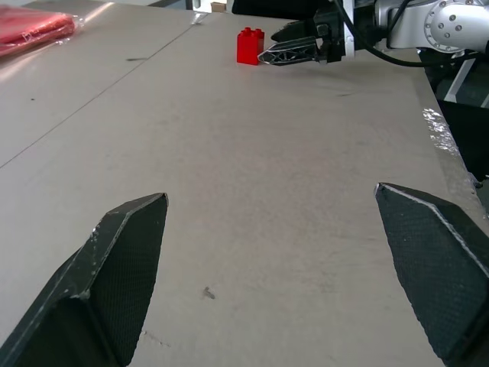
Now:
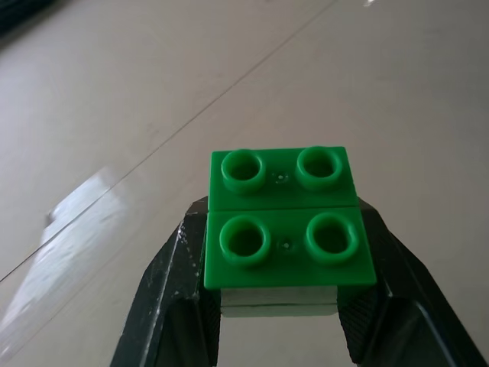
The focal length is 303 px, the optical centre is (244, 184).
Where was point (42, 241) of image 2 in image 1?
out of view
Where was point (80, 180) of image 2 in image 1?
out of view
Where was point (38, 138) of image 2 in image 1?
out of view
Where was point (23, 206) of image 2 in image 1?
out of view
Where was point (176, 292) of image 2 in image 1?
on the gripper
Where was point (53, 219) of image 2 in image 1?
out of view
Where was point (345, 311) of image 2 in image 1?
on the gripper
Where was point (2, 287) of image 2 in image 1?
out of view
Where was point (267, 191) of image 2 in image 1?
moved
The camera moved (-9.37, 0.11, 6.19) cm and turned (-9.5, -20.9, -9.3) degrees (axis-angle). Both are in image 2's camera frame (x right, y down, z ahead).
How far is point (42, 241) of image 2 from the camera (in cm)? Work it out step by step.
Match in image 1: out of view, so can't triangulate
Estimated depth ≈ 17.7 cm
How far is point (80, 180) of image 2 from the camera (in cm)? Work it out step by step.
Match in image 1: out of view, so can't triangulate
Estimated depth ≈ 20.6 cm
